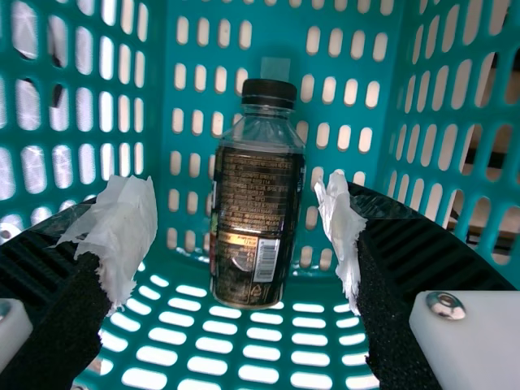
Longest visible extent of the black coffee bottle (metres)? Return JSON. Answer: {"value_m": 0.160}
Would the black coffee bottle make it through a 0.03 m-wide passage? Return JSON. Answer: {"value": false}
